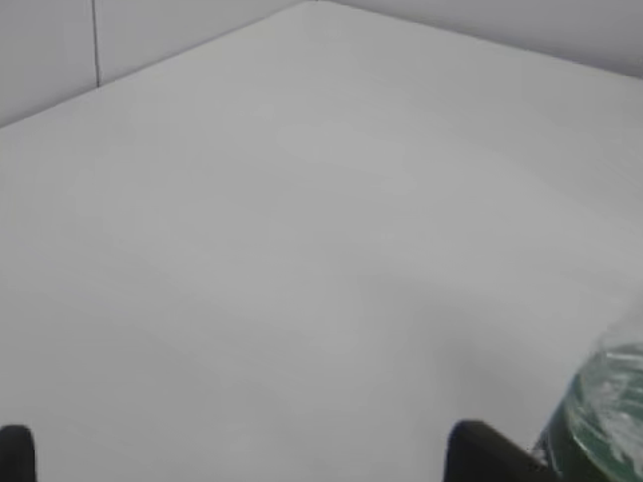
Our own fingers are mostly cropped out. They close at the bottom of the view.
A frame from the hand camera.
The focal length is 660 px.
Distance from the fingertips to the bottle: 0.143 meters.
